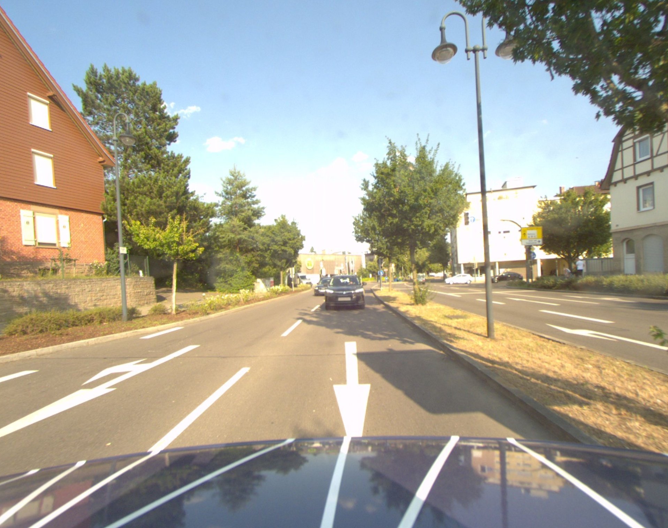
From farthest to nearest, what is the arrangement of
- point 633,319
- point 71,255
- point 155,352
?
point 71,255
point 633,319
point 155,352

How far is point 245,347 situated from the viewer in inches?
306

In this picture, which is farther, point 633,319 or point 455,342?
point 633,319

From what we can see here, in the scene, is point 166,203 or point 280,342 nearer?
point 280,342

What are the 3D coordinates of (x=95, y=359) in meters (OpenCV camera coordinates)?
(-5.26, 2.13, 7.18)

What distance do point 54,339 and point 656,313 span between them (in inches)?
738

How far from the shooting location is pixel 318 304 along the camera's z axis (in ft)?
63.9

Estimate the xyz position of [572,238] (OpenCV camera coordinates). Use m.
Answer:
(20.68, -2.20, 26.80)

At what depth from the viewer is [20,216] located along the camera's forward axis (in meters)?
15.9

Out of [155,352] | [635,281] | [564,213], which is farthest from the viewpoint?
[564,213]

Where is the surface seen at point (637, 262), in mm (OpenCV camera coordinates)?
(18684, -56, 18806)

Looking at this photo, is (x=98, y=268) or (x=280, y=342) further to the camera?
(x=98, y=268)

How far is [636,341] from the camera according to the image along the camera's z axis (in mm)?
6838

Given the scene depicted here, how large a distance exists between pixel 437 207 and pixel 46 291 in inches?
643

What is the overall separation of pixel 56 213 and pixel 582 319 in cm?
2432

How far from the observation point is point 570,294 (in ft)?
64.8

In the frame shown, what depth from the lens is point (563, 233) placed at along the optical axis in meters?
31.3

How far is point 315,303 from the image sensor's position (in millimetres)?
19850

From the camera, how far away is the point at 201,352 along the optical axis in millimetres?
7443

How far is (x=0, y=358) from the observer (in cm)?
683

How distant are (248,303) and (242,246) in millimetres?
9936

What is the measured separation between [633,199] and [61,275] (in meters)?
31.4

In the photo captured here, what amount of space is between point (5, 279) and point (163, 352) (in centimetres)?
1316
